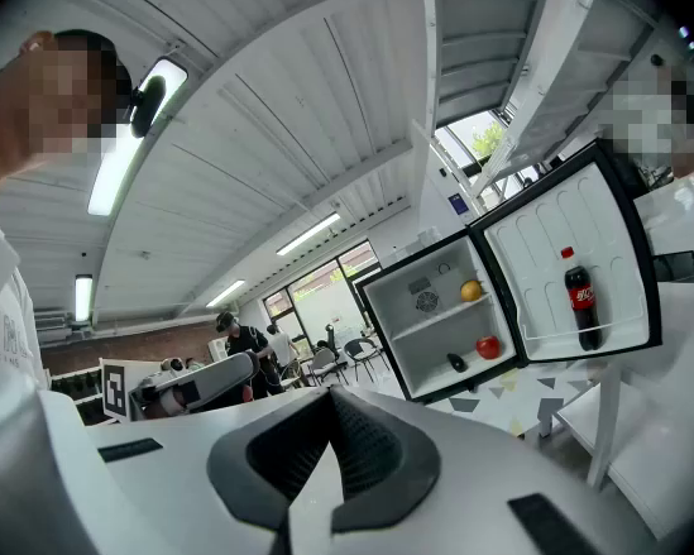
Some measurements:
how far is the fridge at column 438, row 328 from the spot at column 240, row 221 in real life
I need it in feet. Number only. 8.5
What distance is the spot at column 322, row 358 from the camera at? I need it in feet. Number only. 10.2
How far is it from the spot at column 408, row 119 over to the spot at column 291, row 234? I need it in feet. Number only. 7.9
How far away does the spot at column 408, row 119 sit from the point where this was shot? I need it in feet. Number only. 6.1
What depth would a depth sensor at the camera report for the spot at column 345, row 168? I need it in feet. Number only. 7.8
Where along the depth axis is the fridge at column 438, row 328, counting from the camera? I need it in feet. Number only. 2.4
What's farther from the viewpoint: the spot at column 240, row 221 or the spot at column 291, row 234? spot at column 291, row 234
Let me know the depth of the spot at column 218, row 219. I need it in feet. Number only. 6.7
